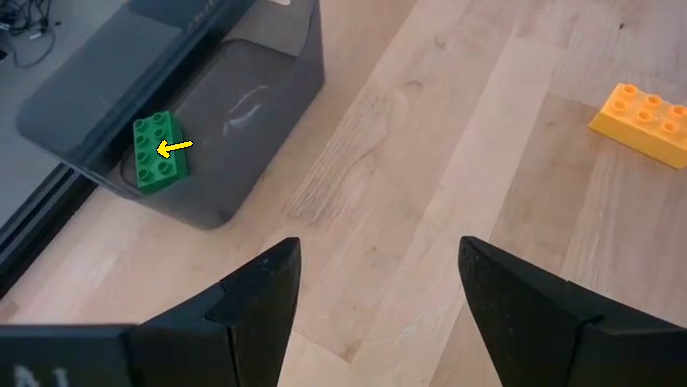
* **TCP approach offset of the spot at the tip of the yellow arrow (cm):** 16.3
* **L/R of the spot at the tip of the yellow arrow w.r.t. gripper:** left
